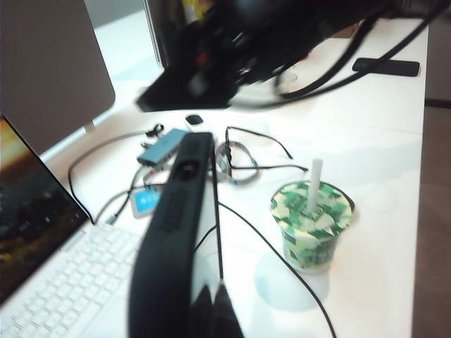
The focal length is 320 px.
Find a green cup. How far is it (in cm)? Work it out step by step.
Pixel: (311, 234)
Opposite edges: (271, 206), (337, 239)
Span in pixels = sqrt((337 - 271)**2 + (239 - 206)**2) = 74 px
True span ~ 8.2 cm
Depth = focal length * true span / span in pixels = 320 * 8.2 / 74 = 35.5 cm
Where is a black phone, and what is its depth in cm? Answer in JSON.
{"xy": [393, 67], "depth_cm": 86.6}
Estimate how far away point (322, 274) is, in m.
0.415
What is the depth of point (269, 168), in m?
0.578
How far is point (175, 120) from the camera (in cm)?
77.2
